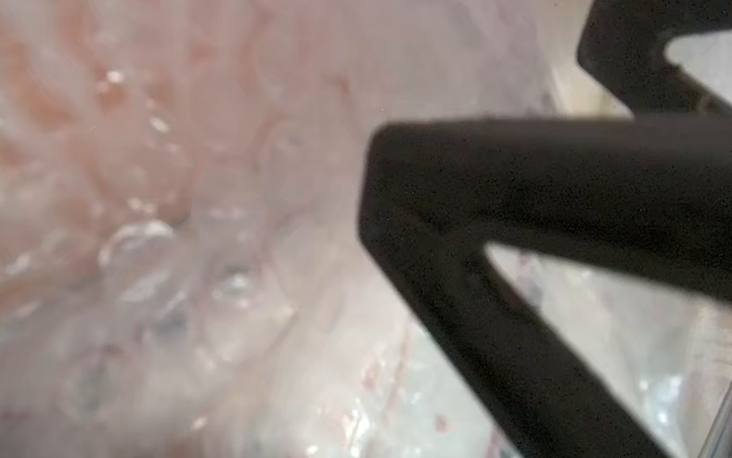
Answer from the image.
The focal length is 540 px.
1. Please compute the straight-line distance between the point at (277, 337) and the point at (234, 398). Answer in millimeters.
12 millimeters
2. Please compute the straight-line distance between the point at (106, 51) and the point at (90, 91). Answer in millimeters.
5 millimeters
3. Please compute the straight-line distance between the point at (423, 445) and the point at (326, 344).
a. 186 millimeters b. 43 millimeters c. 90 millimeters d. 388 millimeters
b
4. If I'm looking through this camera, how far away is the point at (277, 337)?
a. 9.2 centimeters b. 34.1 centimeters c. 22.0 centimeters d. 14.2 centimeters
a
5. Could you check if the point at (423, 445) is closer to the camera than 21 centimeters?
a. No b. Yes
b
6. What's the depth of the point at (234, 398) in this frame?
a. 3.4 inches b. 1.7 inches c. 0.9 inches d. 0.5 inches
a
